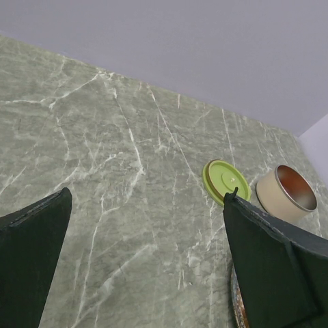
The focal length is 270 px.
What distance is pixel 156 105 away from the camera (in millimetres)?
592

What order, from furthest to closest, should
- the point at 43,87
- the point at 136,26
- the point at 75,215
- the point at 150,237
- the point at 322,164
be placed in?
the point at 322,164 > the point at 136,26 > the point at 43,87 > the point at 150,237 > the point at 75,215

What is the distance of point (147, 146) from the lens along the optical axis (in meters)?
0.496

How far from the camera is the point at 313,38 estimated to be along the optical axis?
642mm

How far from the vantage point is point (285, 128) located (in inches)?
35.62

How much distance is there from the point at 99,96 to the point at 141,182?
0.199 m

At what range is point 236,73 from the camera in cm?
67.8

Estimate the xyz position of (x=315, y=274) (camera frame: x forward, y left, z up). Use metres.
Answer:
(0.063, -0.036, -0.026)

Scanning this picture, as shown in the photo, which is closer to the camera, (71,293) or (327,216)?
(71,293)

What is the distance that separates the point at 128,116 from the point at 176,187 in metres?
0.169

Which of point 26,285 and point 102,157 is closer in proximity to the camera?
point 26,285

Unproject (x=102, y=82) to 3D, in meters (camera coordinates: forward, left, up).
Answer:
(0.540, 0.126, 0.164)

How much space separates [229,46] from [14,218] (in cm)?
62.0

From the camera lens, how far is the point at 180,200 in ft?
1.501

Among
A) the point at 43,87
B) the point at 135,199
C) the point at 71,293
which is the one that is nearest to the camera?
the point at 71,293

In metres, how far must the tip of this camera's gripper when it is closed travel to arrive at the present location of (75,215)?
0.226

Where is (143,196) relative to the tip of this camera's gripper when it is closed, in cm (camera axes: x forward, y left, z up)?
(27.1, 2.3, -3.2)

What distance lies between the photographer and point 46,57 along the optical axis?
0.500 metres

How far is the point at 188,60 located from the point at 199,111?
12.7 cm

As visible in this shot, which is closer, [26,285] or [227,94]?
[26,285]

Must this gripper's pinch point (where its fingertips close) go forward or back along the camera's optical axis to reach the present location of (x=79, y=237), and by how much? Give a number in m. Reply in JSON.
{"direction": "forward", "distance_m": 0.179}

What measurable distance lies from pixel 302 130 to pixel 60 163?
2.783ft

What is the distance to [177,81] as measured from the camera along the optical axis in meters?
0.654

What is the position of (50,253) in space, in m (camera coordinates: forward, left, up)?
(0.121, 0.052, -0.041)

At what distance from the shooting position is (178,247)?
0.397 meters

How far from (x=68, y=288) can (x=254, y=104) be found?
2.266 feet

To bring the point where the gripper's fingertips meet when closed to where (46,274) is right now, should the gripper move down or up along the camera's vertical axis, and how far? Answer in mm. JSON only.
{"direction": "down", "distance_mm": 31}
